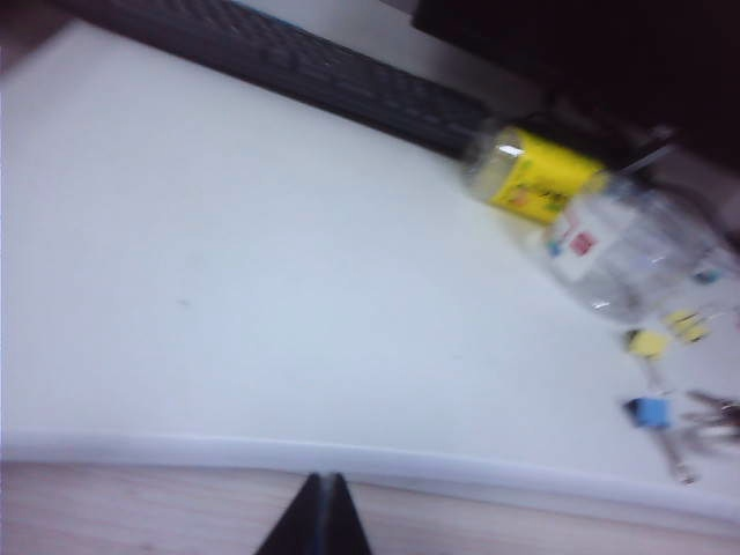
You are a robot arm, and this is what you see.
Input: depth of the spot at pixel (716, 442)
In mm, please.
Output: About 322 mm.
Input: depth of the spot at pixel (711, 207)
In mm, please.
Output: About 719 mm.
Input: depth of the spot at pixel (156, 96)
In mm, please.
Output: About 340 mm.
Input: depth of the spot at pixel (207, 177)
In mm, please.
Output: About 298 mm.
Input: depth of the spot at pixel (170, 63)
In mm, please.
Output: About 385 mm.
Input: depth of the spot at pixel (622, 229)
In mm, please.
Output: About 360 mm.
